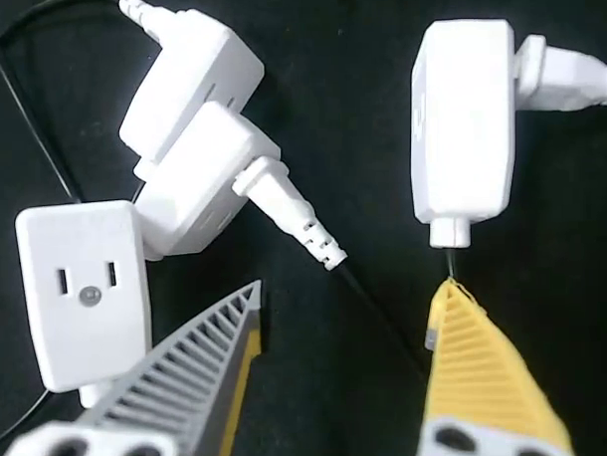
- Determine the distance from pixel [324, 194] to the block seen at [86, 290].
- 7.7 cm
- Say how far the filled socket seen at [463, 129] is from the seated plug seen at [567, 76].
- 3.0 cm
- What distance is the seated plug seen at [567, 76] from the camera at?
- 11.1 cm
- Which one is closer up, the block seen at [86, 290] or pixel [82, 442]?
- Pixel [82, 442]
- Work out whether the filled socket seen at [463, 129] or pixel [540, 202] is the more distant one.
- Pixel [540, 202]
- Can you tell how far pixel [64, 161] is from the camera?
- 18.5 cm
